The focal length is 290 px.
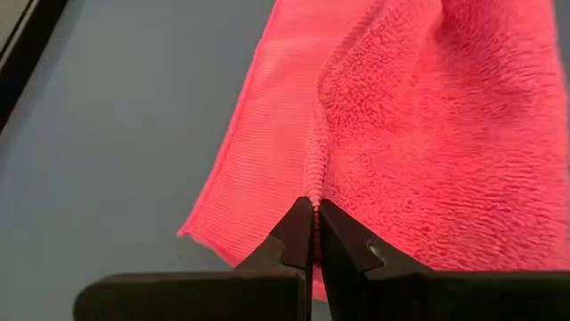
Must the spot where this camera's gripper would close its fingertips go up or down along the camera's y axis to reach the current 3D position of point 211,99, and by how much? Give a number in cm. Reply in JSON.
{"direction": "up", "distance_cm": 6.3}

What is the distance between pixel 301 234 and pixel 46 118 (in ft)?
0.929

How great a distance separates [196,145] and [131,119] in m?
0.068

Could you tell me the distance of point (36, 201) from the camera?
0.215m

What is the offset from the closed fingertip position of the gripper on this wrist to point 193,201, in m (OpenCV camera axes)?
(-0.067, 0.004, 0.066)

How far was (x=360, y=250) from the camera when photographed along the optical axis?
2.64 inches

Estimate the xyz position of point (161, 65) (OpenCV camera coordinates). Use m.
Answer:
(-0.101, -0.078, 0.231)

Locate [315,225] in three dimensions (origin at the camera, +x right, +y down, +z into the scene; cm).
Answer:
(0.9, 2.0, 9.1)

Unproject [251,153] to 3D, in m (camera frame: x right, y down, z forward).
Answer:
(-0.021, -0.005, 0.166)

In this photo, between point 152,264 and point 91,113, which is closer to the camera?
point 152,264

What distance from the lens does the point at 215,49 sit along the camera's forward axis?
0.219 metres

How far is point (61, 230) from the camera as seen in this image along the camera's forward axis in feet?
0.648

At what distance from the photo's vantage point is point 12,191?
228 millimetres

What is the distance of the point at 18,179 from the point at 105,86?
3.98 inches

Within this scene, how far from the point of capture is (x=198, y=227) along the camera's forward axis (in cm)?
16.0

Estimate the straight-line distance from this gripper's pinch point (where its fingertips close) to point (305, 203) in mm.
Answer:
11

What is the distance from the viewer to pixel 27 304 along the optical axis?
0.182m

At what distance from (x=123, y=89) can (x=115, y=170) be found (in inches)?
2.88

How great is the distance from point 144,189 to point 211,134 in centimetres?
5.7

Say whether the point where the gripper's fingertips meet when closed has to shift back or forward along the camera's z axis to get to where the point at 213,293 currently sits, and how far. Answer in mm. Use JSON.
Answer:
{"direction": "back", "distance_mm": 74}

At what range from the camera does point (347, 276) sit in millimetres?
67

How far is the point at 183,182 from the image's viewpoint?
0.183 metres

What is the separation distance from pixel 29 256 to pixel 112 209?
2.72 inches

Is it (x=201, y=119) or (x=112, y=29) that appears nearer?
(x=201, y=119)
